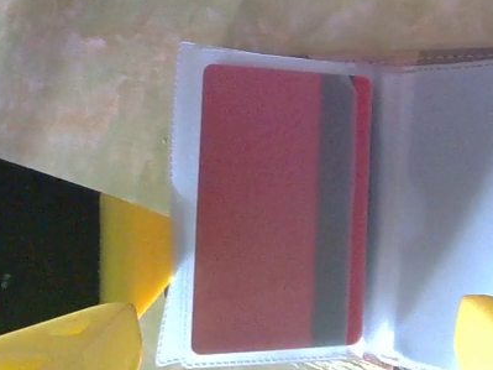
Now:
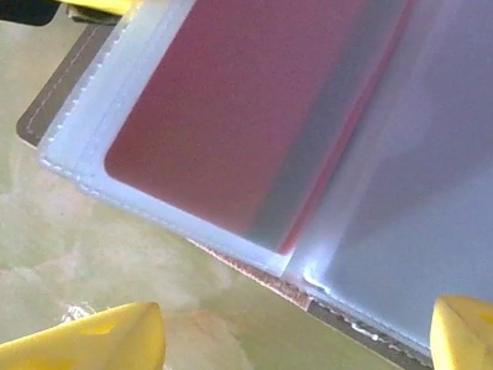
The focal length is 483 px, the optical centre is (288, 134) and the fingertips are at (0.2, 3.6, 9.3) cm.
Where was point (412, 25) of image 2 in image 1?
[382, 134]
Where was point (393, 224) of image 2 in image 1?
[425, 297]
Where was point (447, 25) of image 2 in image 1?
[410, 121]
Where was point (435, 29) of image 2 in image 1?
[402, 127]
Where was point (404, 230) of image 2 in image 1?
[434, 300]
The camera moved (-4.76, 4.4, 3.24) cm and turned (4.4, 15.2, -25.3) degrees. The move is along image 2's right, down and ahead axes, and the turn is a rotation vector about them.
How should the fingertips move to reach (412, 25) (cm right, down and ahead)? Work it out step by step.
Match in image 1: (382, 134)
Lens distortion: small
With the camera's turn undone = (382, 134) rotated by (-4.4, -15.2, 25.3) degrees = (240, 182)
Shift in x = 240 − 412 = -172 px
Pixels from centre = 240 − 288 = -48 px
Depth = (focal length × move right − pixels from centre × move ahead) / shift = (483 × (-4.76) − (-48) × 3.24) / (-172) = (-2299.08 − (-155.52)) / (-172) = -2143.56 / (-172) = 12.5 cm
Right of the camera = (x − centre x) × depth / focal length = (412 − 288) × 12.5 / 483 = 3.2 cm
Down from the camera = (y − centre y) × depth / focal length = (25 − 134) × 12.5 / 483 = -2.8 cm
Offset = (right, down, depth) − fingertips = (3.2, -2.8, 12.5) − (0.2, 3.6, 9.3) = (3.0, -6.4, 3.2) cm
If I closed now, would that point be between the fingertips? no
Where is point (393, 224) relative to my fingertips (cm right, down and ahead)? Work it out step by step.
Match in image 1: (425, 297)
Lens distortion: small
With the camera's turn undone = (425, 297) rotated by (-4.4, -15.2, 25.3) degrees = (209, 351)
Shift in x = 209 − 393 = -184 px
Pixels from centre = 209 − 288 = -79 px
Depth = (focal length × move right − pixels from centre × move ahead) / shift = (483 × (-4.76) − (-79) × 3.24) / (-184) = (-2299.08 − (-255.96)) / (-184) = -2043.12 / (-184) = 11.1 cm
Right of the camera = (x − centre x) × depth / focal length = (393 − 288) × 11.1 / 483 = 2.4 cm
Down from the camera = (y − centre y) × depth / focal length = (224 − 134) × 11.1 / 483 = 2.1 cm
Offset = (right, down, depth) − fingertips = (2.4, 2.1, 11.1) − (0.2, 3.6, 9.3) = (2.2, -1.5, 1.8) cm
If I closed now, would that point be between the fingertips? no
